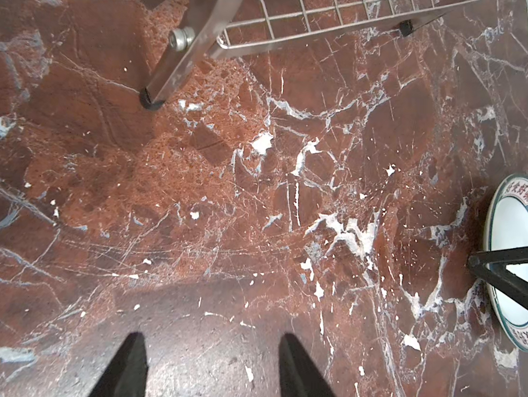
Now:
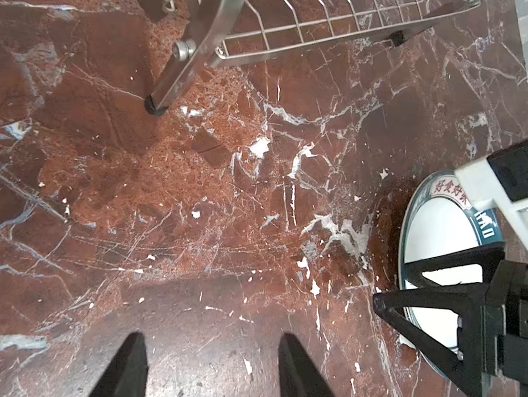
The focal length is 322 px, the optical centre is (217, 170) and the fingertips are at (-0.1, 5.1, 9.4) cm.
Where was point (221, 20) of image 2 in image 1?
[223, 7]
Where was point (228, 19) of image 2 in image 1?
[231, 6]
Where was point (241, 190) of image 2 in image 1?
[242, 188]
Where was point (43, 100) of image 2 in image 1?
[29, 93]
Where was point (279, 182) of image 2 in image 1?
[283, 180]
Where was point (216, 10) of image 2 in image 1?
out of view
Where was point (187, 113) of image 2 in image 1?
[185, 107]
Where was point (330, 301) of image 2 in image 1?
[334, 304]
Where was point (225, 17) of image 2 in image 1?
[227, 3]
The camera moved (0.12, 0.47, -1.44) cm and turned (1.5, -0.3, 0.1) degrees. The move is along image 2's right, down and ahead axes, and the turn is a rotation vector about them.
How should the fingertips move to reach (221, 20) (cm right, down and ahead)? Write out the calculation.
Same point in image 1: (223, 7)
Lens distortion: small
Corrected for the turn = (223, 7) rotated by (-1.5, 0.3, -0.1) degrees = (224, 17)
Parallax in x = 224 - 221 = 3 px, too small to triangulate
Depth by eye: about 13.1 cm
Right of the camera: about 0.2 cm
Down from the camera: about -5.7 cm
From the fingertips = (right, down, depth) - fingertips = (0.2, -5.7, 13.1) - (-0.1, 5.1, 9.4) = (0.3, -10.8, 3.7) cm
Between the fingers? no
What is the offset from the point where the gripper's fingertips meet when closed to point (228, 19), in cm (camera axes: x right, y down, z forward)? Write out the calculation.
Same point in image 1: (231, 6)
Lens distortion: small
Corrected for the turn = (231, 6) rotated by (-1.5, 0.3, -0.1) degrees = (232, 16)
Parallax in x = 232 - 228 = 4 px, too small to triangulate
Depth by eye: about 13.1 cm
Right of the camera: about 0.5 cm
Down from the camera: about -5.7 cm
From the fingertips = (right, down, depth) - fingertips = (0.5, -5.7, 13.1) - (-0.1, 5.1, 9.4) = (0.6, -10.8, 3.7) cm
Between the fingers? no
